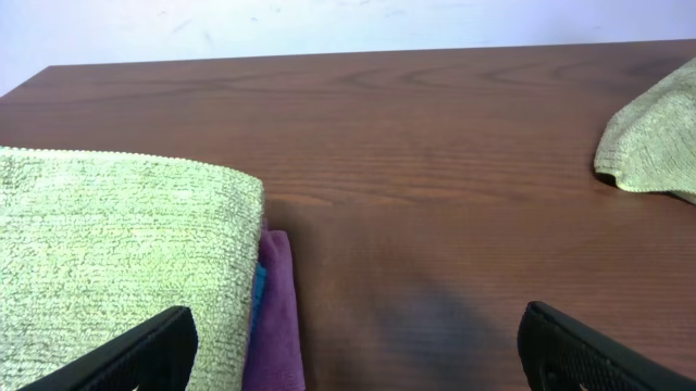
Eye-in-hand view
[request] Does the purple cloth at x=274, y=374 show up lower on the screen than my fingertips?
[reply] Yes.
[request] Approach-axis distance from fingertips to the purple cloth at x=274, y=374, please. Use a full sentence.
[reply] The forward distance from the fingertips along the gripper's pointing direction to the purple cloth at x=274, y=374 is 6.3 centimeters.
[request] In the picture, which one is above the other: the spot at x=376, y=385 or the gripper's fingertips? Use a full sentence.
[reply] The gripper's fingertips appear above the spot at x=376, y=385 in the picture.
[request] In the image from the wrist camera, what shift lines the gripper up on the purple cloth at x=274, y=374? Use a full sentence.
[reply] The planar move that aligns the end effector with the purple cloth at x=274, y=374 is 4.3 centimeters left and 10.6 centimeters down.
